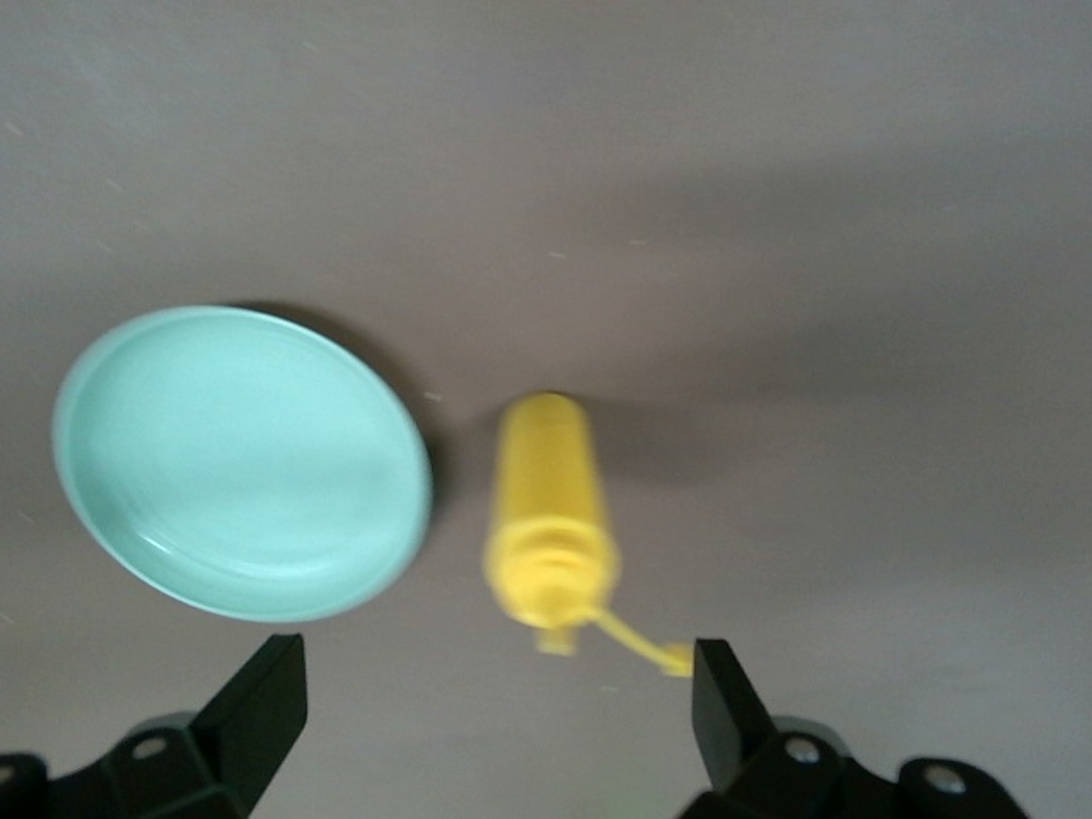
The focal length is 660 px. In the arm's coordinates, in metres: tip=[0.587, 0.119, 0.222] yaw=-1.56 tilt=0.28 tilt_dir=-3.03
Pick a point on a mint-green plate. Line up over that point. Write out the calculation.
Mint-green plate: pixel (241, 461)
Spot straight below the gripper: (514, 366)
Error right in the image ≈ -0.162 m
Error up in the image ≈ -0.054 m
Image right, in the arm's axes = (cos(yaw), sin(yaw)) = (cos(-1.56), sin(-1.56)) = (0.011, -1.000)
Image up, in the arm's axes = (-sin(yaw), cos(yaw)) = (1.000, 0.011)
Move = error right × image right + error up × image up = -0.162 × (0.011, -1.000) + (-0.054) × (1.000, 0.011) = (-0.056, 0.161) m
Target = tip + move = (0.587, 0.119) + (-0.056, 0.161) = (0.531, 0.280) m
Distance to move = √((-0.056)² + 0.161²) = 0.170 m
Lined up to begin with (within 0.02 m)? 0.170 ≥ 0.02, so no
